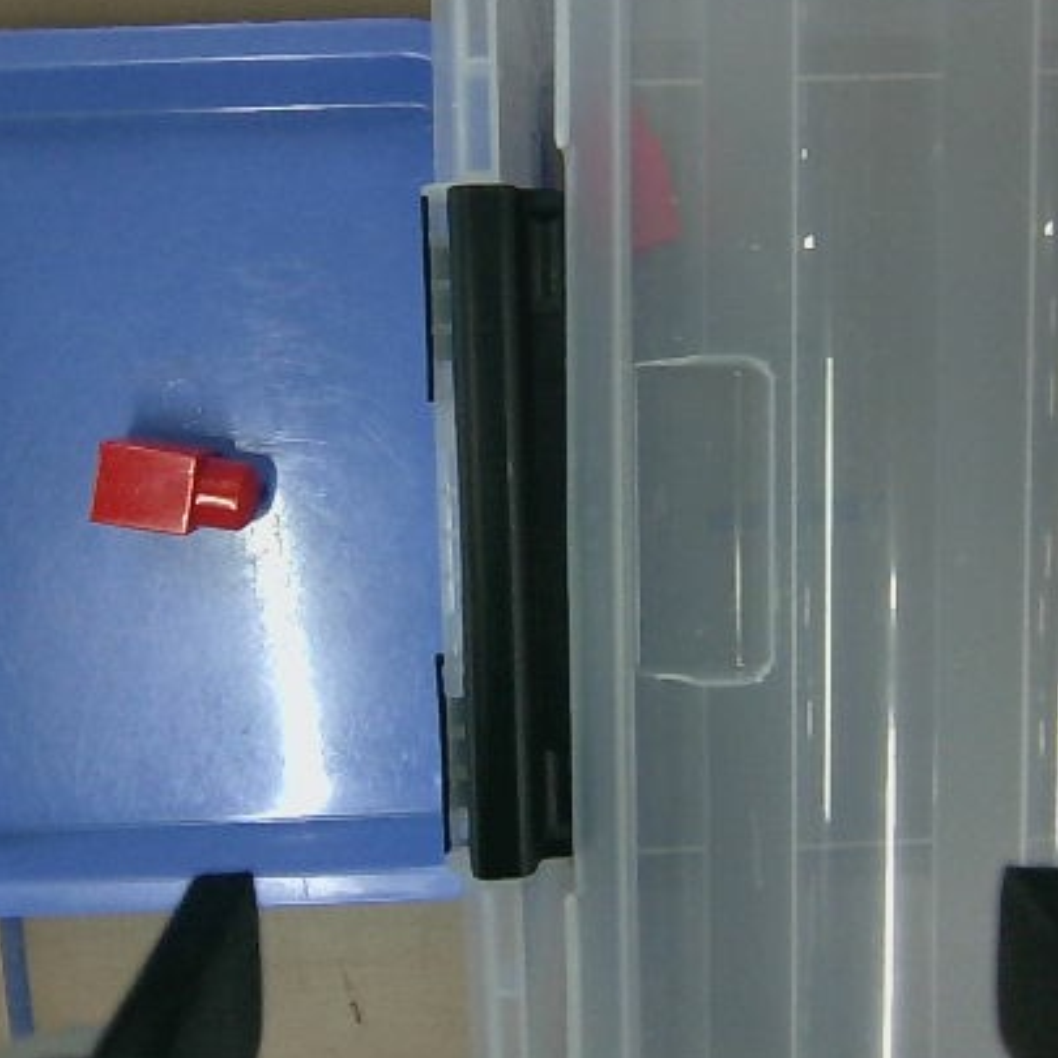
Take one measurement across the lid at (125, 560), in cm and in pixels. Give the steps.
Actual size ≈ 33.1 cm
Opposite edges: (107, 33), (137, 905)
Size in the image = √((137 − 107)² + (905 − 33)²) = 873 px
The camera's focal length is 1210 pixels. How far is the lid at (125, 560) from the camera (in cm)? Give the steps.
Distance from the camera = focal length × actual size / size in the image = 1210 × 33.1 / 873 = 45.9 cm
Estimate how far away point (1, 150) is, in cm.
47.0
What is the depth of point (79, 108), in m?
0.466
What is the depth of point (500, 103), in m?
0.304
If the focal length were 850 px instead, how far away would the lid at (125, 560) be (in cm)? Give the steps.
Distance from the camera = focal length × actual size / size in the image = 850 × 33.1 / 873 = 32.2 cm
